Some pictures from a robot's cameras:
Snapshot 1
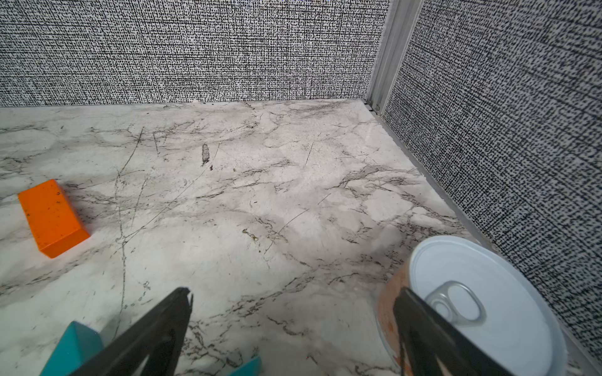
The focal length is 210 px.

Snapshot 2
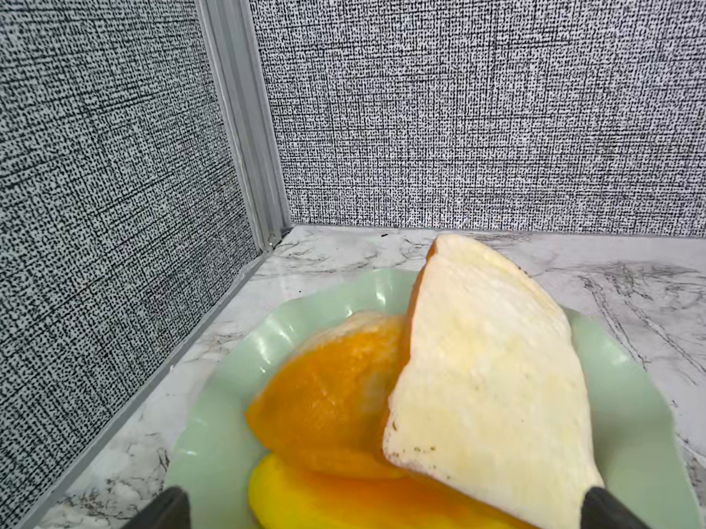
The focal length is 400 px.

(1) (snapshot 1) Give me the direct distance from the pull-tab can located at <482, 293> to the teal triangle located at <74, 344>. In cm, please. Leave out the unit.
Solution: 23.9
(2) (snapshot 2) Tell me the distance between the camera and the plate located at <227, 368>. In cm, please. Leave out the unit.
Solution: 22.4
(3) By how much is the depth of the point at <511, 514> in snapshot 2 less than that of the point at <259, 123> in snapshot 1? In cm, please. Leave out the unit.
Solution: 21.7
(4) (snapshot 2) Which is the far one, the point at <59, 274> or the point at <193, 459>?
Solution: point at <59, 274>
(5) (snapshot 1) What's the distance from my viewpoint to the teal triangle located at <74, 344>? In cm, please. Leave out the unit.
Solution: 12.3
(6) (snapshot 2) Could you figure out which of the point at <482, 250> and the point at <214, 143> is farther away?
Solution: point at <214, 143>
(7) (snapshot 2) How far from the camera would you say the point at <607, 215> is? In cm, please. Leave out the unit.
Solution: 44.0
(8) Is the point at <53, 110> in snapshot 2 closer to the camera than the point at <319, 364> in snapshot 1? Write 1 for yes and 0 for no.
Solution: 0
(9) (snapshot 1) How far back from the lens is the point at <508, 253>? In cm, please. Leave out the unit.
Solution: 23.6
